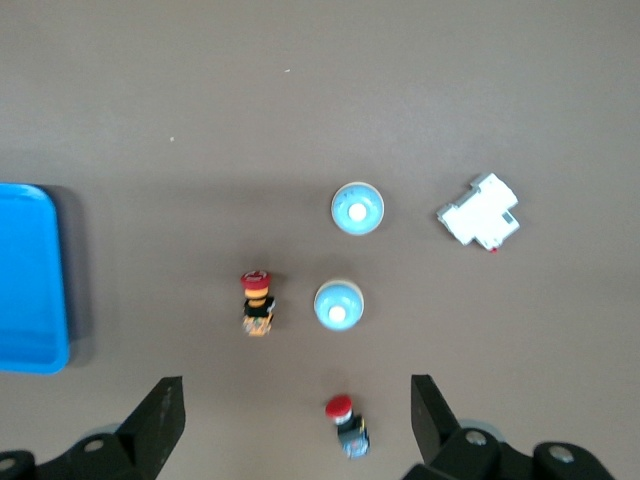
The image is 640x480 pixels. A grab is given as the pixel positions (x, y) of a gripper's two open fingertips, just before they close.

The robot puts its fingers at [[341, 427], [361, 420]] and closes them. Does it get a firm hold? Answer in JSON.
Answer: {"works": false, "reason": "too_narrow"}

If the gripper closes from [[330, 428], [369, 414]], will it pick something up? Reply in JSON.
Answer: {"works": true}

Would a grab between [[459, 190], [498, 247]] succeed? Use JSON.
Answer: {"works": true}

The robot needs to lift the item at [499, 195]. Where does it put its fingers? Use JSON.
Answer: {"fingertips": [[464, 245], [499, 176]]}

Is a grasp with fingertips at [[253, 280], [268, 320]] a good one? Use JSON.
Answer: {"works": false, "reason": "too_narrow"}

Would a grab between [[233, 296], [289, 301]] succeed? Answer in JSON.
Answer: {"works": true}

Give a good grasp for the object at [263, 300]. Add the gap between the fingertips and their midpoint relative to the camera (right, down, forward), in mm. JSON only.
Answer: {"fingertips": [[239, 300], [282, 300]], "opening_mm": 57, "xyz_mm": [-80, 78, 508]}

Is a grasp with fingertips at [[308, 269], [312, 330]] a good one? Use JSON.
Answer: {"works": false, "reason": "slips"}

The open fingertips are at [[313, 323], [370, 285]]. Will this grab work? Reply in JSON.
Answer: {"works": true}

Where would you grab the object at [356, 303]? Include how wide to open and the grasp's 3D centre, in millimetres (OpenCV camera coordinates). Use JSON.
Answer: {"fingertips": [[307, 297], [369, 307]], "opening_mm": 81, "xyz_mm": [21, 78, 497]}

